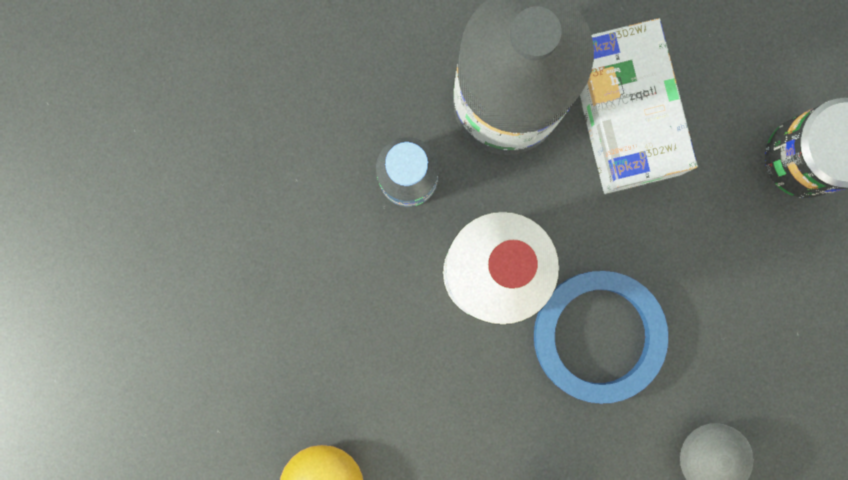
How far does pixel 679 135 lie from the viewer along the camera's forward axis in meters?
1.098

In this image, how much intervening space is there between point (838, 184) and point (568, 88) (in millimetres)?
252

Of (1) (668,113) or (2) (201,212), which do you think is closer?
(1) (668,113)

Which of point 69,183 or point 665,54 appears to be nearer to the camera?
point 665,54

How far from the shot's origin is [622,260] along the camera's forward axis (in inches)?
46.17

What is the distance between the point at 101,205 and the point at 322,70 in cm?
21.1

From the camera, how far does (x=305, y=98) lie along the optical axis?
117.8cm

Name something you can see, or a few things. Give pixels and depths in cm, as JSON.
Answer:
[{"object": "bottle", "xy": [501, 268], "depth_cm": 87.1}]

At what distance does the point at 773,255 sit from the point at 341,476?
15.42 inches

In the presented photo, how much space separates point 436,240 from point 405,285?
0.146ft

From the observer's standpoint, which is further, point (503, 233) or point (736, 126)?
point (736, 126)

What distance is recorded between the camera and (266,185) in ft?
3.856

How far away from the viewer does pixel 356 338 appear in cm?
117.0

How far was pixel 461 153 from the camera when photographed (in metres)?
1.176

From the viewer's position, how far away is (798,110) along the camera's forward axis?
1178 mm

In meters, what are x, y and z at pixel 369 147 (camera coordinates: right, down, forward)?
(-0.044, -0.075, 1.176)

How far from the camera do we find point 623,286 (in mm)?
1148

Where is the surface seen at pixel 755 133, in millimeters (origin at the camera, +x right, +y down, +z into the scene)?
(270, -87, 1177)
